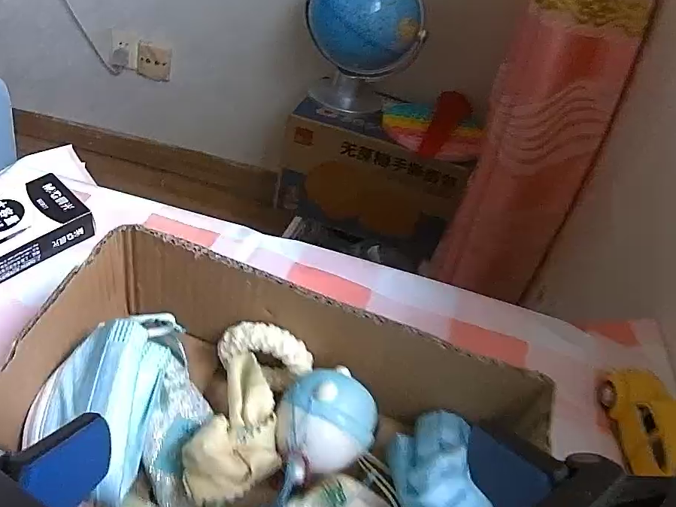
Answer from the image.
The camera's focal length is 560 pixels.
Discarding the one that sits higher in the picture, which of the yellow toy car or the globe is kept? the yellow toy car
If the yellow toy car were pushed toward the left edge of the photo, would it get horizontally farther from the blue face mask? no
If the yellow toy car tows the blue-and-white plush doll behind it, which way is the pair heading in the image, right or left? right
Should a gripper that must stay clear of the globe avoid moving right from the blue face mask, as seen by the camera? yes
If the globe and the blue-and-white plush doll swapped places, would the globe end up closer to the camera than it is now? yes
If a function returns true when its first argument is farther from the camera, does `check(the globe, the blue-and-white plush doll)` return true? yes
